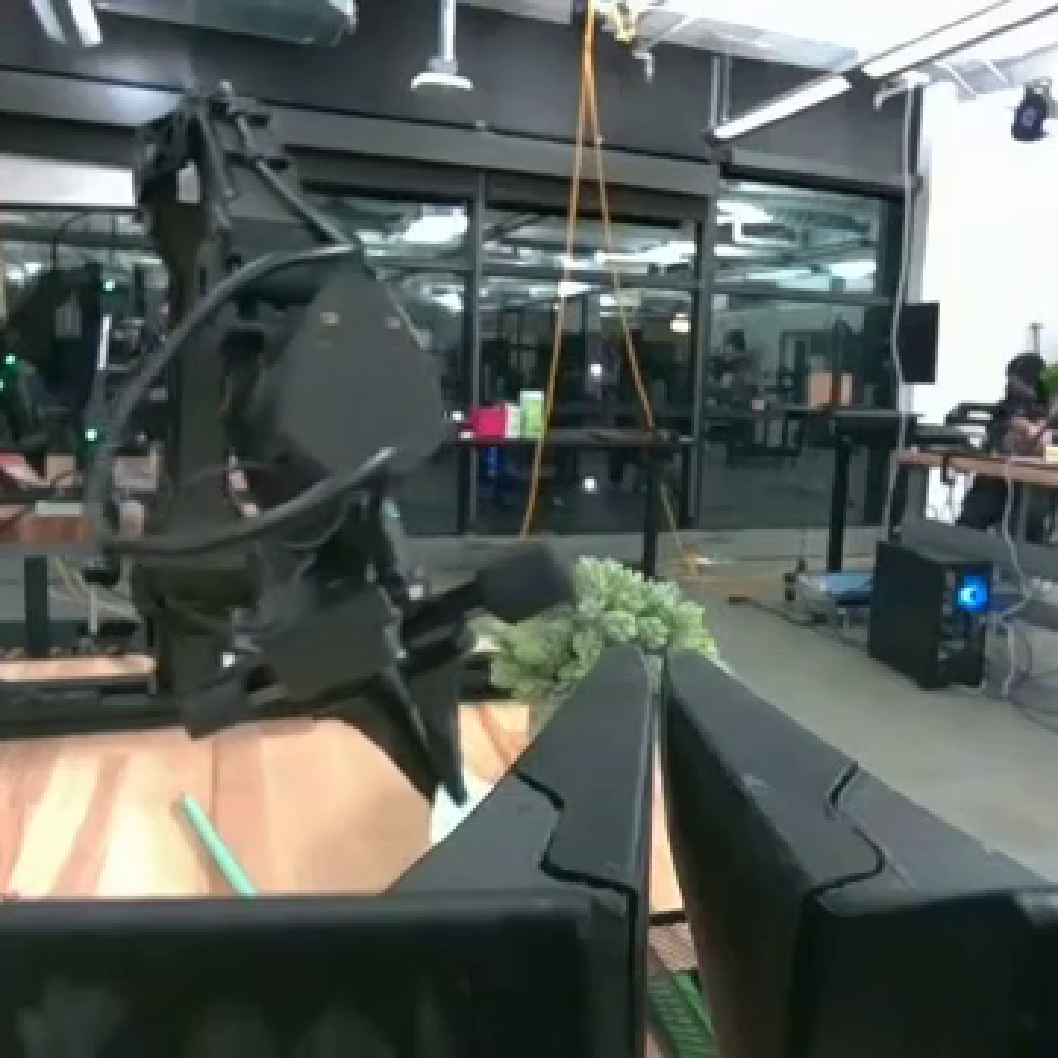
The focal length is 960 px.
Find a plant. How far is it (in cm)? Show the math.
Pixel: (636, 612)
Edge pixels: (491, 669), (682, 595)
Apparent size = √((682 − 491)² + (669 − 595)²) = 205 px
Real size ≈ 13.1 cm
Distance from the camera = focal length × real size / apparent size = 960 × 13.1 / 205 = 61.3 cm
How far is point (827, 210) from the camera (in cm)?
535.3
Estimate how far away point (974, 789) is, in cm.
262.4
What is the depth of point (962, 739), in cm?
298.3
